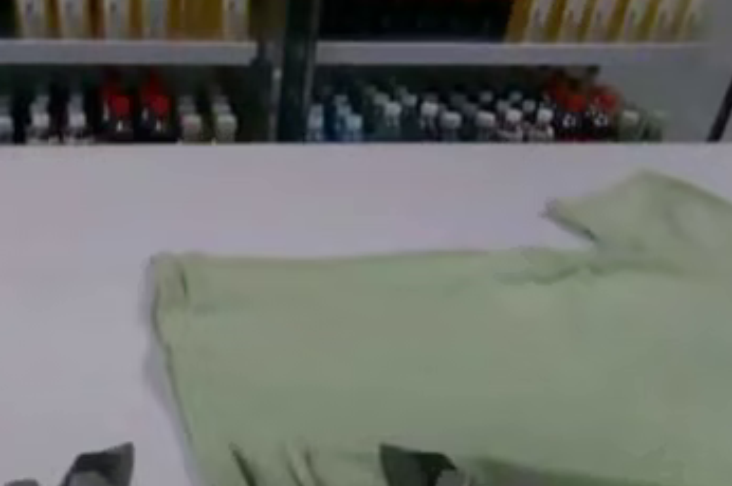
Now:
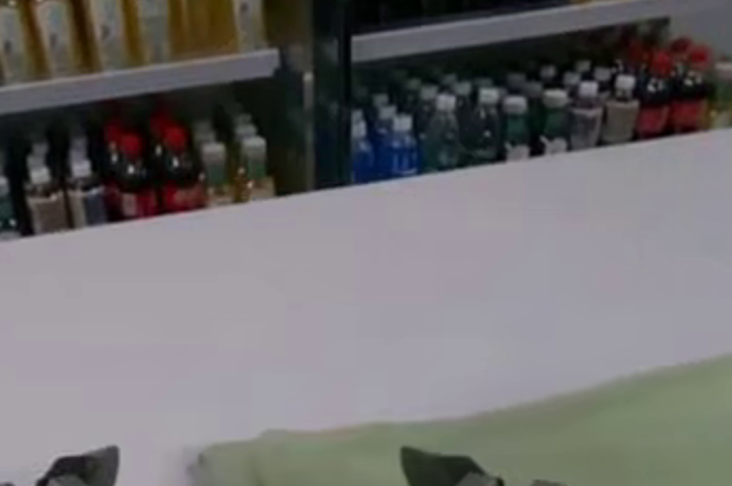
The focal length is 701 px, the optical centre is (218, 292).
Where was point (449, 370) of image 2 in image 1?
[298, 244]
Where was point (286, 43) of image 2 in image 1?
[264, 39]
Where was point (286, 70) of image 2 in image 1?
[262, 62]
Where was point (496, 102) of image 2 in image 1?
[434, 115]
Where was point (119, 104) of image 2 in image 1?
[116, 71]
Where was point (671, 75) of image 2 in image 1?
[585, 114]
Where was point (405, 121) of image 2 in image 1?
[356, 120]
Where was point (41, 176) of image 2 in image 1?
[41, 121]
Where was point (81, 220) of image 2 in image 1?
hidden
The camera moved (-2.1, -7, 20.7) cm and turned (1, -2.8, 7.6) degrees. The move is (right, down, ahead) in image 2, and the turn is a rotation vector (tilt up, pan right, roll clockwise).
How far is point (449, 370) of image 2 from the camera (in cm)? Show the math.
Match in image 1: (298, 244)
Lens distortion: small
With the camera's turn undone = (298, 244) rotated by (-1, 2.8, -7.6) degrees = (326, 243)
Disparity in y = 243 − 370 = -127 px
Pixels from centre = 243 − 292 = -49 px
Depth = (focal length × move down − pixels from centre × move ahead) / disparity = (701 × (-7) − (-49) × 20.7) / (-127) = (-4907 − (-1014.3)) / (-127) = -3892.7 / (-127) = 30.7 cm
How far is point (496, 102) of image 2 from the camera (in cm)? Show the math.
Match in image 1: (434, 115)
Lens distortion: small
With the camera's turn undone = (434, 115) rotated by (-1, 2.8, -7.6) degrees = (446, 96)
Disparity in x = 446 − 496 = -50 px
Pixels from centre = 446 − 218 = 228 px
Depth = (focal length × move right − pixels from centre × move ahead) / disparity = (701 × (-2.1) − 228 × 20.7) / (-50) = (-1472.1 − 4719.6) / (-50) = -6191.7 / (-50) = 123.8 cm
